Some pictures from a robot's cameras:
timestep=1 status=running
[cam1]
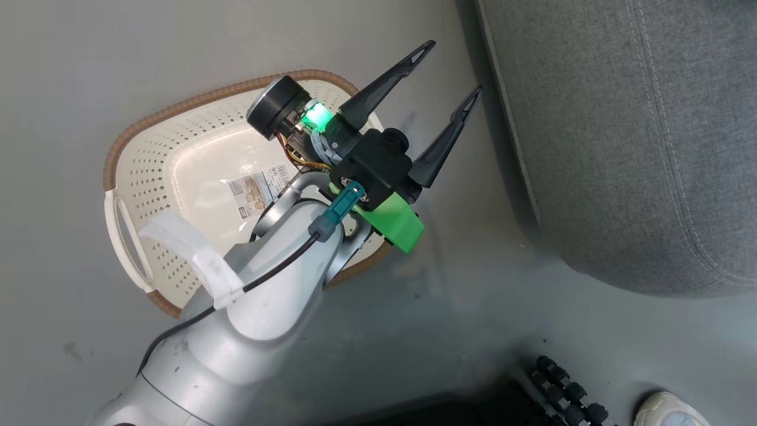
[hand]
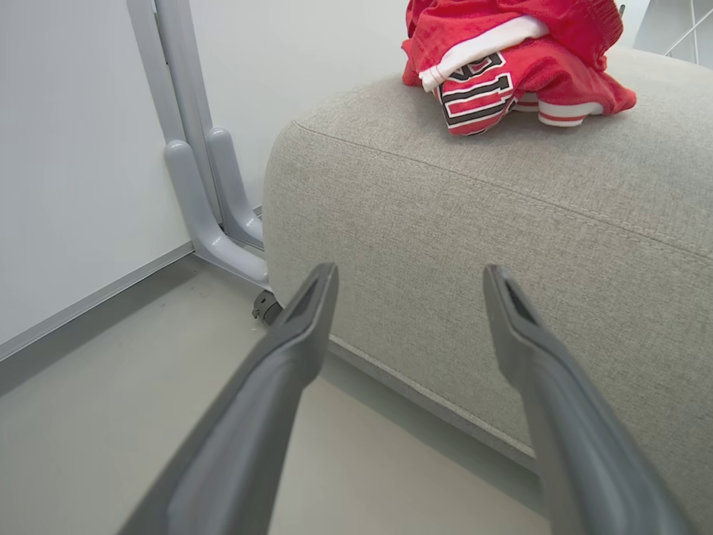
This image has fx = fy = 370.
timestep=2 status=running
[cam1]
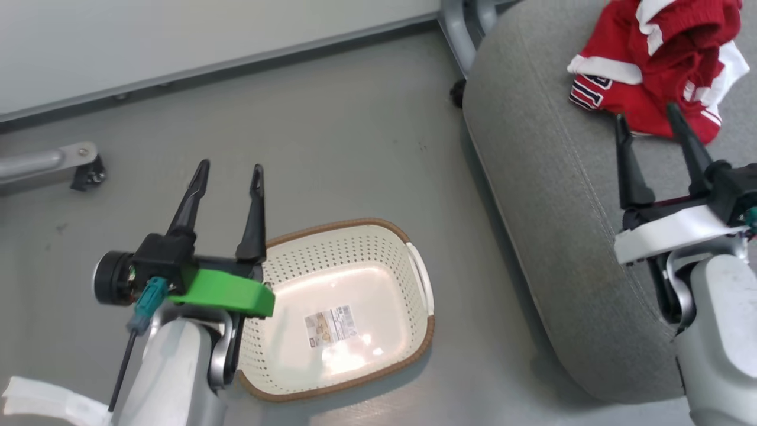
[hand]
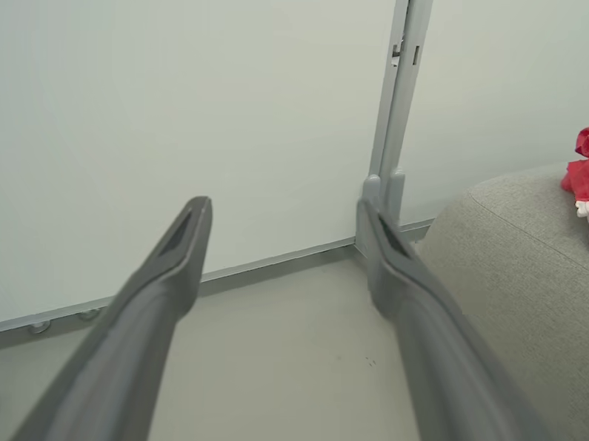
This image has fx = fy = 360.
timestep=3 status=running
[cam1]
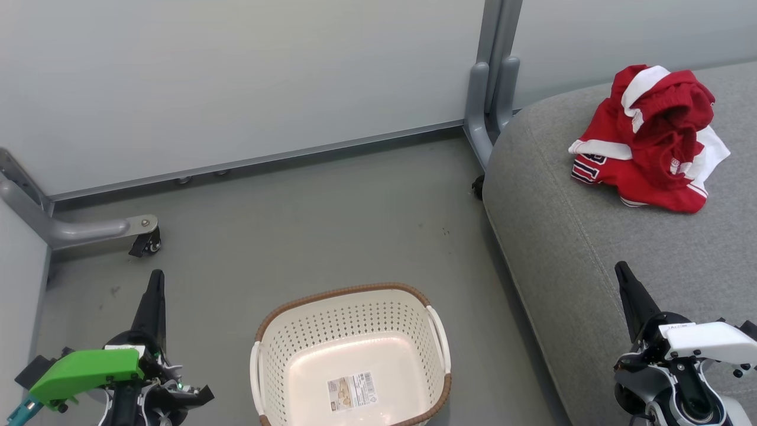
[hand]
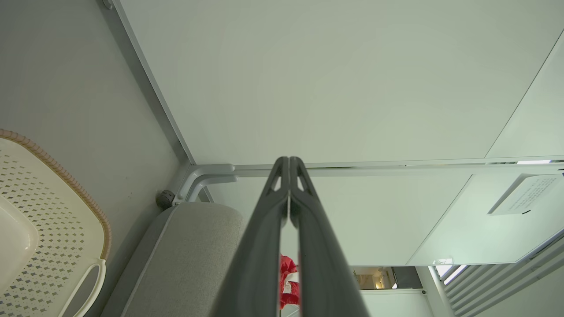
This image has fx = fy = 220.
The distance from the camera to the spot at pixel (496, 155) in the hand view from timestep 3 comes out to 30.6 inches.
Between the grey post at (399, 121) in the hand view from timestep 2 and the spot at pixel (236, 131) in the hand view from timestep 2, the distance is 13.5 inches.
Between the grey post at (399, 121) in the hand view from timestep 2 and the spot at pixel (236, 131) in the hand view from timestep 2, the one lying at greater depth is the grey post at (399, 121) in the hand view from timestep 2.
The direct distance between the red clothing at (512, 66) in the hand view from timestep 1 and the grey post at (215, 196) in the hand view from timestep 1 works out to 19.4 inches.
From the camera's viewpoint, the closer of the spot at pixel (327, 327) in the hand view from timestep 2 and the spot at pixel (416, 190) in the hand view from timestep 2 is the spot at pixel (327, 327) in the hand view from timestep 2.
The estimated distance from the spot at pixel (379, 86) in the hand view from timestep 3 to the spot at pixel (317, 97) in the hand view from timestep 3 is 7.2 inches.
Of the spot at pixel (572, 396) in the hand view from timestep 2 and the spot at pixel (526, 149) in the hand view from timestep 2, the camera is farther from the spot at pixel (526, 149) in the hand view from timestep 2.
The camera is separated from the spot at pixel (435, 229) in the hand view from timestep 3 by 43.9 inches.
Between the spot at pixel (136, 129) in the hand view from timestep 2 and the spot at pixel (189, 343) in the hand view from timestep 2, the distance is 15.5 inches.
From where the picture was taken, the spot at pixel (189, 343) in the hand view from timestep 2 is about 26.4 inches away.
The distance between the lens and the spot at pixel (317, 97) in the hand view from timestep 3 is 26.2 inches.
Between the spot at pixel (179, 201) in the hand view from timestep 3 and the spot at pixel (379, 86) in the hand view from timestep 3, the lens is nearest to the spot at pixel (379, 86) in the hand view from timestep 3.
